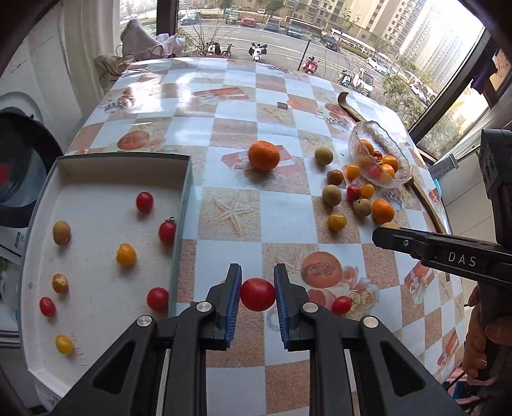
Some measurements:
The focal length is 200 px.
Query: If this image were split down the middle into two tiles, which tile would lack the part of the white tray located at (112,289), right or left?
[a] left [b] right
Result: b
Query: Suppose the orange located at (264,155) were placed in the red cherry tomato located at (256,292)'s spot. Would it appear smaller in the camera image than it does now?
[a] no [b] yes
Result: a
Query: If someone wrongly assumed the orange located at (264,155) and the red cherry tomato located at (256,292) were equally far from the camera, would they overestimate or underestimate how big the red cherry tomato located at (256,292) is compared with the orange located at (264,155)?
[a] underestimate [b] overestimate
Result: b
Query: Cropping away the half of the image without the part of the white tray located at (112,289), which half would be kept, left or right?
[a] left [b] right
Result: a
